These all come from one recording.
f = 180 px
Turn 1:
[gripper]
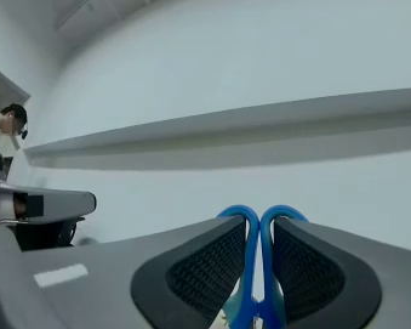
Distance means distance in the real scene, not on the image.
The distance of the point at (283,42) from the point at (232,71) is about 23.9 centimeters.
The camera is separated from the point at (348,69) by 41.2 centimeters.
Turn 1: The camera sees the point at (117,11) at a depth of 168.9 centimeters.
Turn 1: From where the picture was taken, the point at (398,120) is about 41.5 centimeters away.
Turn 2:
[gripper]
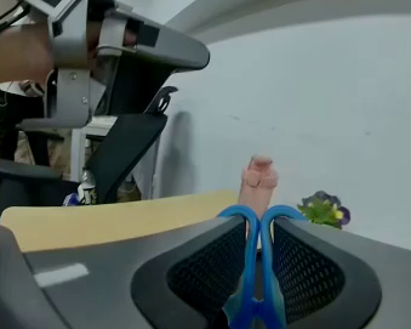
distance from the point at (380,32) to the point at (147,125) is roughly 90.2 centimeters
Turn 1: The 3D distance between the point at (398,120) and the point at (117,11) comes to 270.0 centimeters.
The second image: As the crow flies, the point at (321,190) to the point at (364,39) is 39.4 centimeters.
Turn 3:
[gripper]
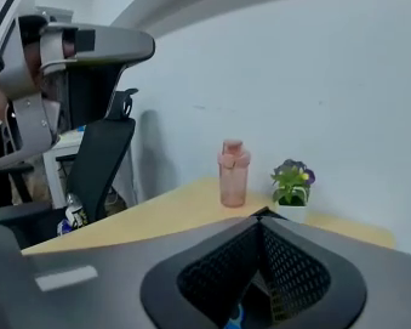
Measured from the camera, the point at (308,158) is 43.6 centimeters away.
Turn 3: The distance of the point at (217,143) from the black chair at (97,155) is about 59.6 centimeters.
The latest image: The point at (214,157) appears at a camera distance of 71.1 centimeters.
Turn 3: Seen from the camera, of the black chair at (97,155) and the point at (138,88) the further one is the point at (138,88).
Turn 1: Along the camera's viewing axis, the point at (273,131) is 66.3 centimeters out.
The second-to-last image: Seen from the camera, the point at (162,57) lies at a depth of 15.0 centimeters.
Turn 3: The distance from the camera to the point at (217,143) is 67.9 centimeters.
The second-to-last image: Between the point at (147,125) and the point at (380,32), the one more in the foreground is the point at (380,32).
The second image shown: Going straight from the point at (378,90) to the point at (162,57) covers 42.0 centimeters.
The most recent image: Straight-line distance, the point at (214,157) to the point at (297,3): 58.7 centimeters.
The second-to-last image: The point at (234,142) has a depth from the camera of 66.6 centimeters.
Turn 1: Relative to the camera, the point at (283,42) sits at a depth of 57.3 centimeters.
